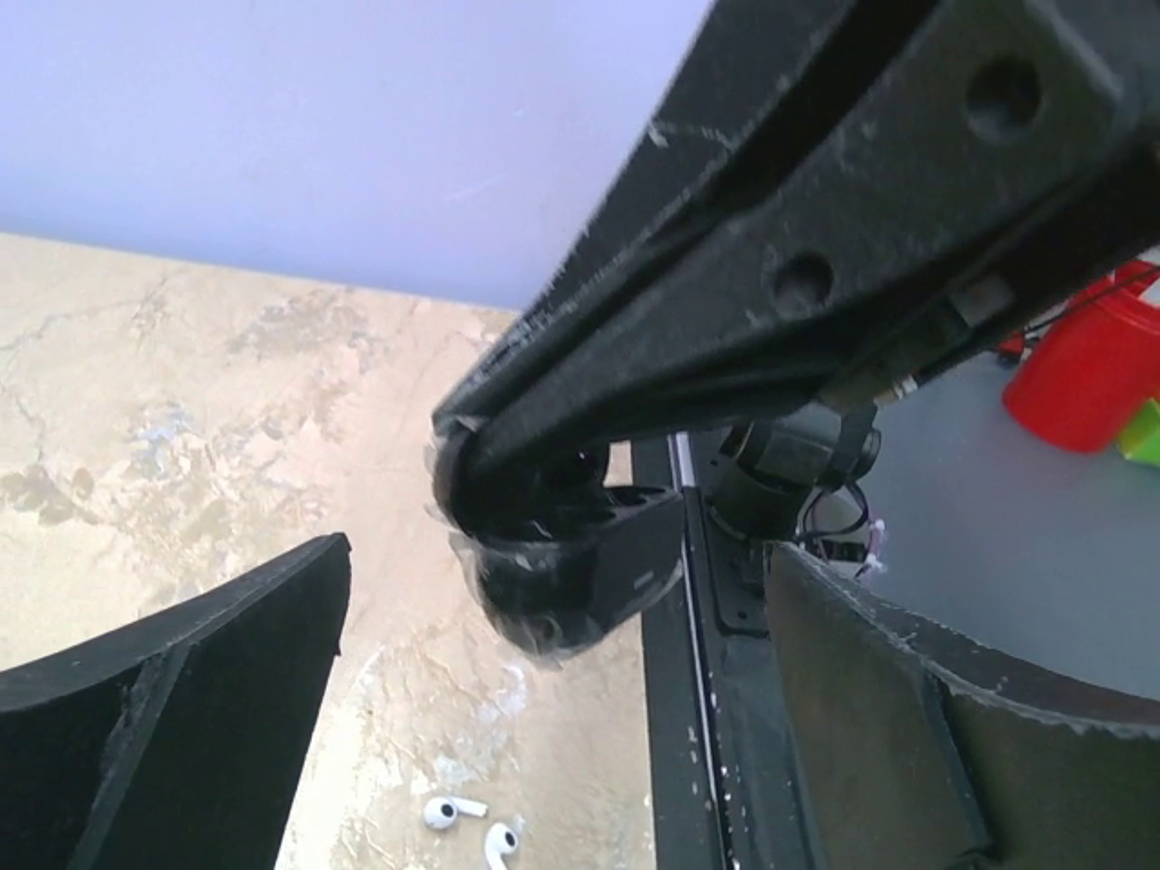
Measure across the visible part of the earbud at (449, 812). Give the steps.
Physical size ≈ 3.1 cm
Edges: (423, 812), (486, 812)
Size in the image = 486 - 423 = 63 px
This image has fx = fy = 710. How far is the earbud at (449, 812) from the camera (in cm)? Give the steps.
Distance from the camera = focal length × physical size / size in the image = 710 × 3.1 / 63 = 34.9 cm
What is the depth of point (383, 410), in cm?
55.5
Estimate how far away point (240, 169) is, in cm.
63.8
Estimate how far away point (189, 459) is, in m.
0.48
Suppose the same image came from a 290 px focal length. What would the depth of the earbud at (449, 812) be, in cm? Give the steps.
Distance from the camera = focal length × physical size / size in the image = 290 × 3.1 / 63 = 14.3 cm
